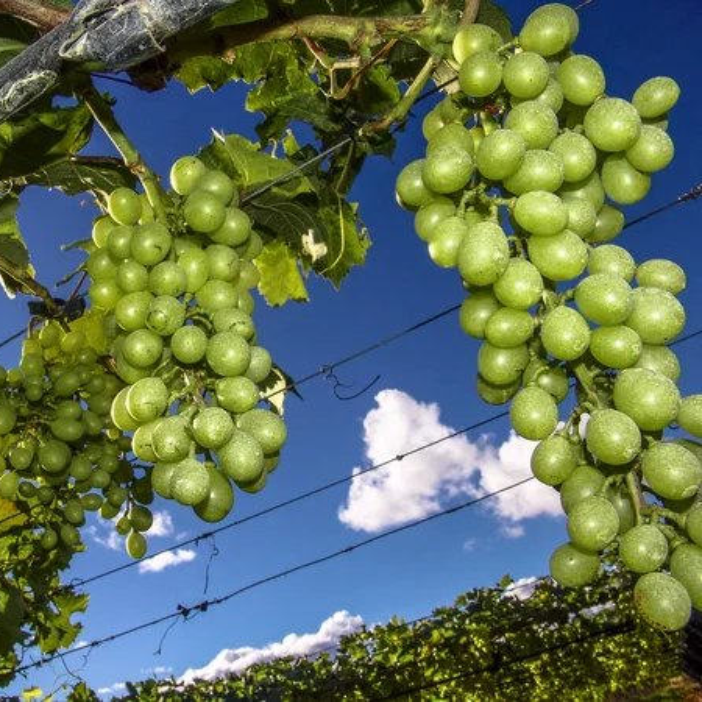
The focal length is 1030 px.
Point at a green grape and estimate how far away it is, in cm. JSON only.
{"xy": [646, 398], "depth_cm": 33.3}
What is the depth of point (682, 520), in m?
0.33
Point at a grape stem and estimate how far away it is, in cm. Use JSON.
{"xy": [124, 147], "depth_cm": 47.0}
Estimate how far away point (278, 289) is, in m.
0.62
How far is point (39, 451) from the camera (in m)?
0.61
